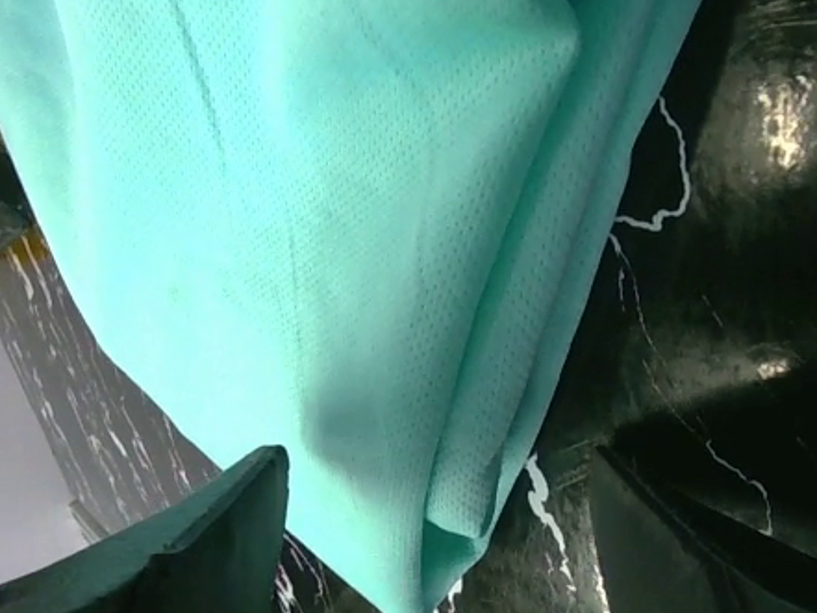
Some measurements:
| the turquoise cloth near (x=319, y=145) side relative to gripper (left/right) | Left. |
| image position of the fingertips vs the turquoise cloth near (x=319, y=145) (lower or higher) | Lower. |
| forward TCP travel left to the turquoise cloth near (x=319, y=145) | 3 centimetres. |
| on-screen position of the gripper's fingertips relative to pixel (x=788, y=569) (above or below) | Above. |
